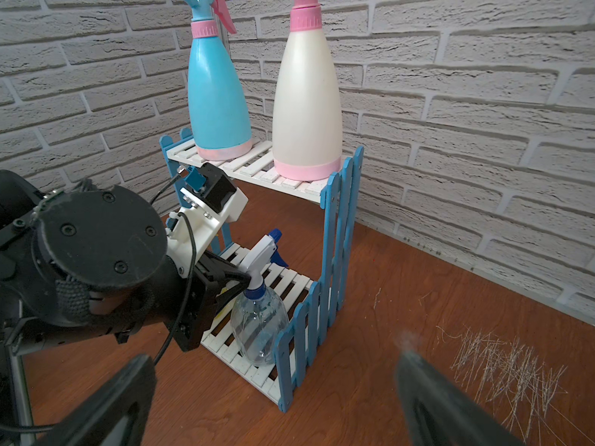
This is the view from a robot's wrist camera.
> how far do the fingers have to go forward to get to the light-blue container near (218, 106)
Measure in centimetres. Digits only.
29.9
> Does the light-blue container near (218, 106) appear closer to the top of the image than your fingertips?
yes
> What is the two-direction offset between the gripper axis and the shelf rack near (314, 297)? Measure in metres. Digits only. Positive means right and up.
[0.047, -0.148]
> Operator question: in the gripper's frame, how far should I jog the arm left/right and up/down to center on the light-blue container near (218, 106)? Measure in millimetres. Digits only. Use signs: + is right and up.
[-80, 66]
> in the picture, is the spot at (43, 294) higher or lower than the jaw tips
higher
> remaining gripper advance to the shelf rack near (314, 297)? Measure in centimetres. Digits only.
20.3
